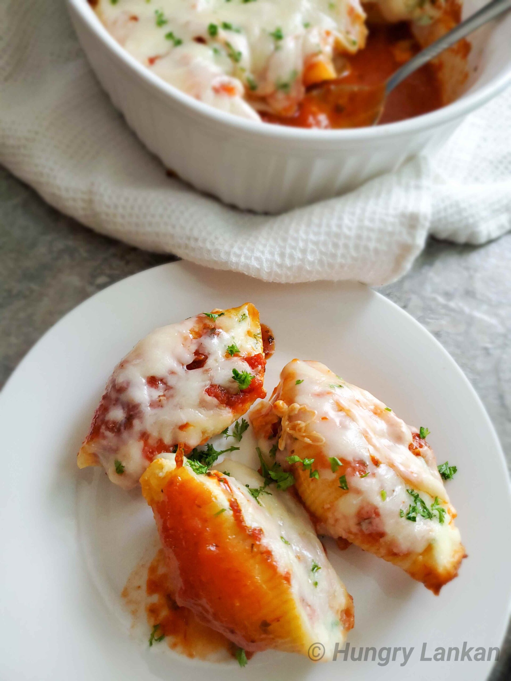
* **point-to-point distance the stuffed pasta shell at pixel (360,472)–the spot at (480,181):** 134 millimeters.
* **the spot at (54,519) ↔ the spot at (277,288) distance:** 100 millimeters.
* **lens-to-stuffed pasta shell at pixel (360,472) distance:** 244 millimeters.
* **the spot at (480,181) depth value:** 321 millimeters.
